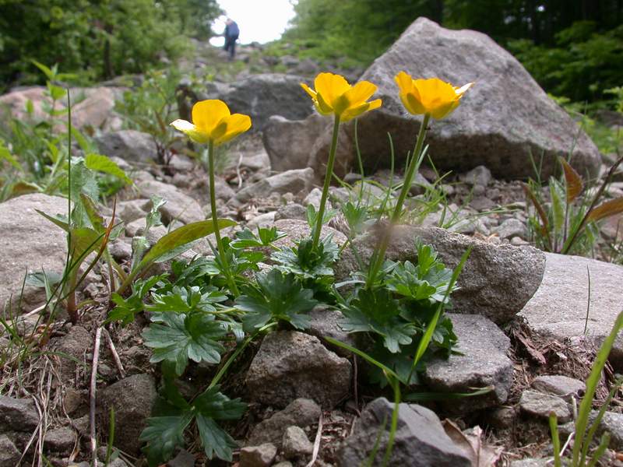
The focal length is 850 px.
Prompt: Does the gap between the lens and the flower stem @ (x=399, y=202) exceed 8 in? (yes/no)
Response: Yes.

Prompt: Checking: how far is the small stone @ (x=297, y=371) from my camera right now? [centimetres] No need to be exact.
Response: 35 cm.

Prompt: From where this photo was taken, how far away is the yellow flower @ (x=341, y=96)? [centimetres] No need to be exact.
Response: 34 cm.

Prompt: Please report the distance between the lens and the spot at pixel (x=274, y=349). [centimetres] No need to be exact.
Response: 36 cm.

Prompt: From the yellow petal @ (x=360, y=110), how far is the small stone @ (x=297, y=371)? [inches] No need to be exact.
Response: 4 in.

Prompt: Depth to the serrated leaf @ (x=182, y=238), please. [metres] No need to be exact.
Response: 0.40 m.

